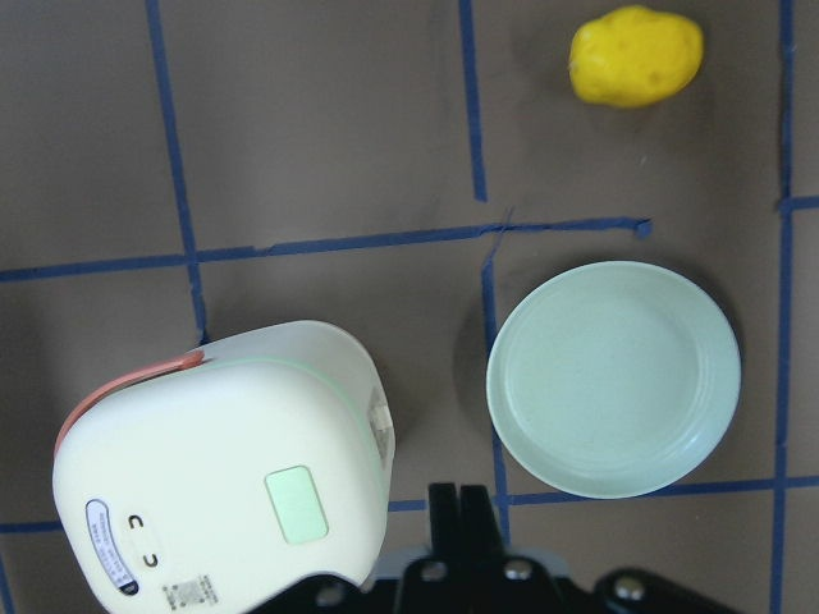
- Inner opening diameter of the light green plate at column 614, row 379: 18.8 centimetres
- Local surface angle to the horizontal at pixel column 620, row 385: 0 deg
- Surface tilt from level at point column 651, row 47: 7 deg
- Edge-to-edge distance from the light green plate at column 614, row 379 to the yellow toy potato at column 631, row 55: 11.5 centimetres
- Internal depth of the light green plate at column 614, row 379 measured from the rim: 1.5 centimetres
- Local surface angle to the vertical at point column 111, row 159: 90 deg
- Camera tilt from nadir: 12 deg
